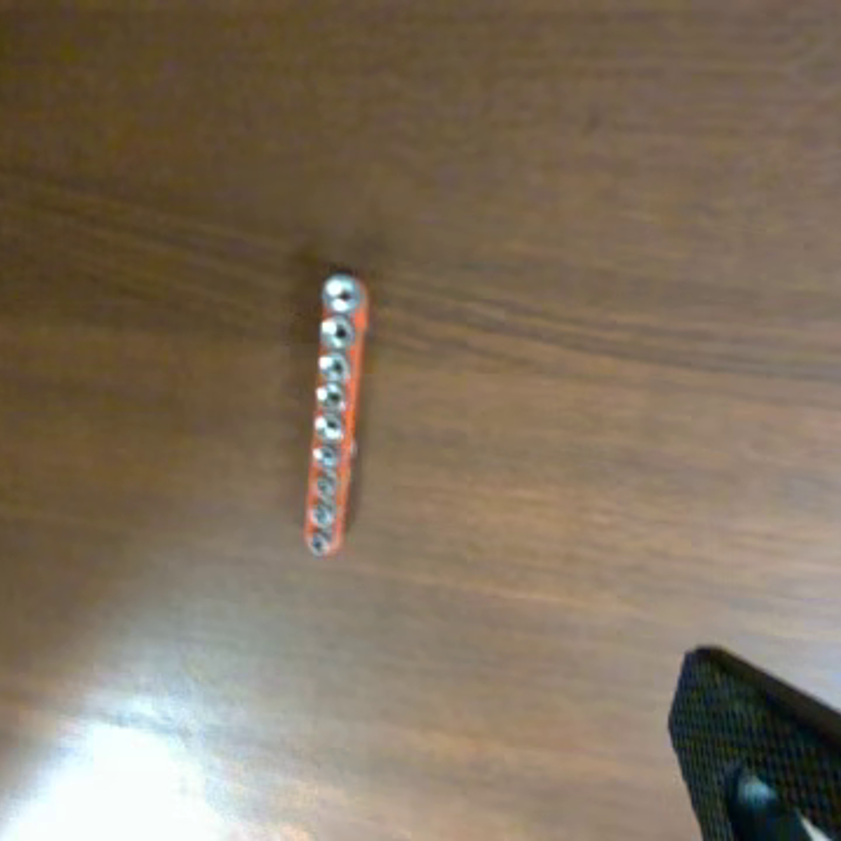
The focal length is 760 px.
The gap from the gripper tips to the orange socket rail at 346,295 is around 9.5 inches.
